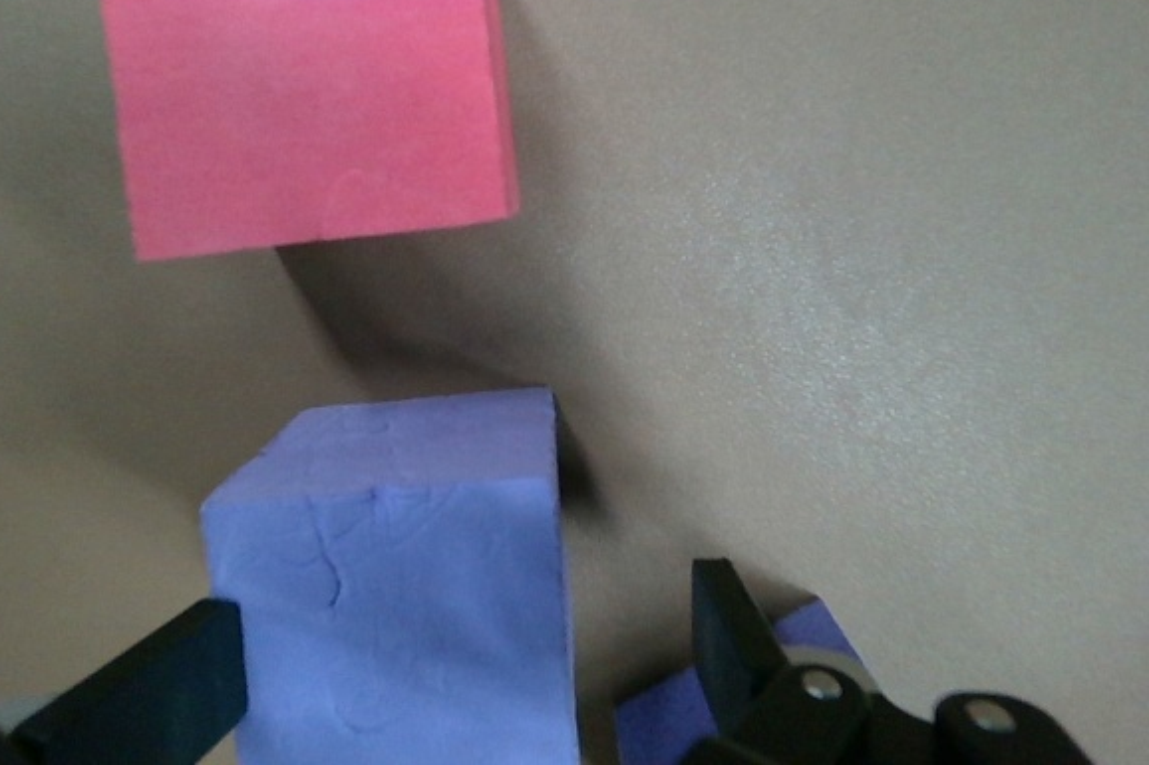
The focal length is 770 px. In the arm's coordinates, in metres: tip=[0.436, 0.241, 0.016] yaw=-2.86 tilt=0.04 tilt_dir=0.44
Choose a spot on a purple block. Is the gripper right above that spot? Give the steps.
Purple block: at (394, 587)
Going straight down, the gripper lands at: (466, 571)
Error right in the image ≈ -0.009 m
Error up in the image ≈ 0.015 m (as if seen from straight overhead; perspective puts the point's pixel below the landing spot)
Image right, in the arm's axes = (cos(yaw), sin(yaw)) = (cos(-2.86), sin(-2.86)) = (-0.961, -0.278)
Image up, in the arm's axes = (-sin(yaw), cos(yaw)) = (0.278, -0.961)
Move = error right · image right + error up · image up = -0.009 · (-0.961, -0.278) + 0.015 · (0.278, -0.961) = (0.013, -0.012) m
Target = tip + move = (0.436, 0.241) + (0.013, -0.012) = (0.449, 0.229) m
Distance to move = √(0.013² + (-0.012)²) = 0.018 m
Lined up (within 0.02 m)? 0.018 < 0.02, so yes
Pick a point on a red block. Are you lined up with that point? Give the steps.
Red block: at (295, 30)
Going straight down, the gripper lands at: (466, 571)
Error right in the image ≈ -0.020 m
Error up in the image ≈ 0.104 m
Image right, in the arm's axes = (cos(yaw), sin(yaw)) = (cos(-2.86), sin(-2.86)) = (-0.961, -0.278)
Image up, in the arm's axes = (-sin(yaw), cos(yaw)) = (0.278, -0.961)
Move = error right · image right + error up · image up = -0.020 · (-0.961, -0.278) + 0.104 · (0.278, -0.961) = (0.048, -0.094) m
Target = tip + move = (0.436, 0.241) + (0.048, -0.094) = (0.484, 0.147) m
Distance to move = √(0.048² + (-0.094)²) = 0.106 m
Lined up (within 0.02 m)? 0.106 ≥ 0.02, so no
